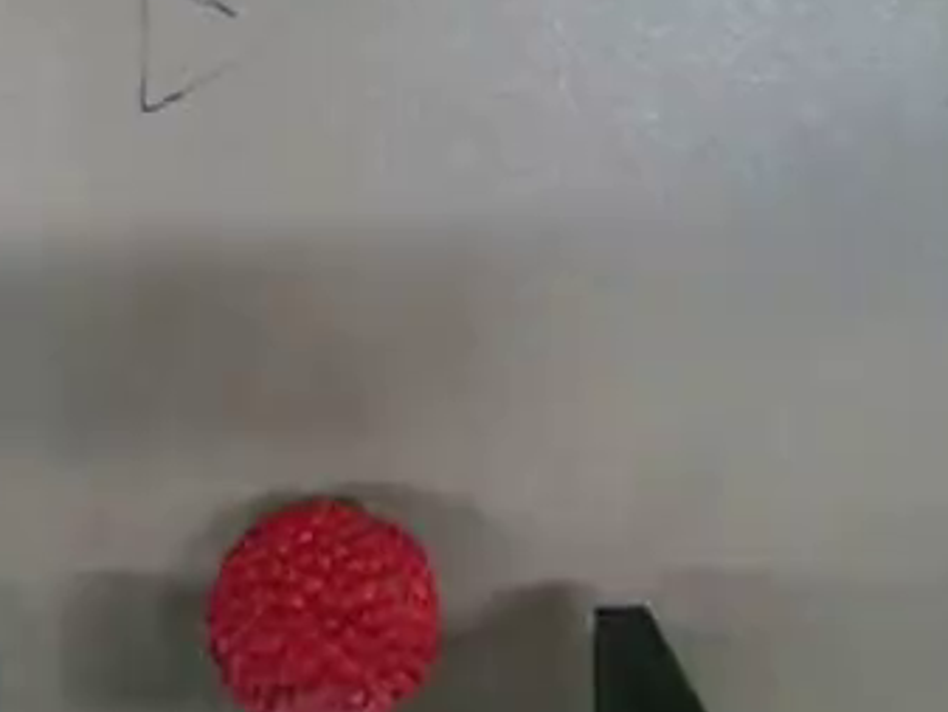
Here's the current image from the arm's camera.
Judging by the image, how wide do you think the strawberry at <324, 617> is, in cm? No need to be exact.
It's about 3 centimetres across.
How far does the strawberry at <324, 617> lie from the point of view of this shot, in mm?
About 142 millimetres from the camera.
